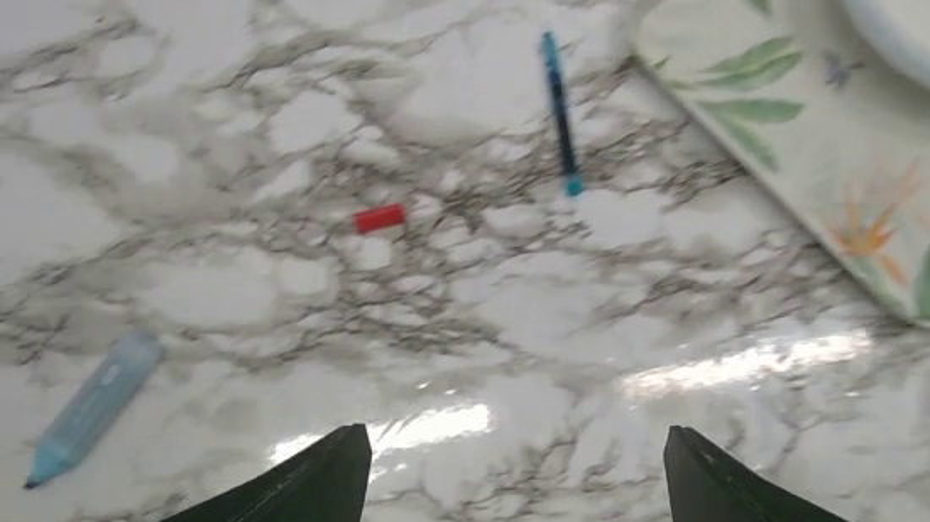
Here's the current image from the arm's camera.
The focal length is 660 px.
The width of the light blue pen @ (93, 407) is 24 millimeters.
In the real scene, the red cap @ (379, 217) and the slim blue pen @ (558, 112) are separated by 135 millimeters, point to point.
A ruler laid along the light blue pen @ (93, 407) would read about 107 millimeters.
Of the two, the slim blue pen @ (558, 112) and the light blue pen @ (93, 407), the farther is the slim blue pen.
The z-distance from the camera to the red cap @ (379, 217) is 408 millimeters.
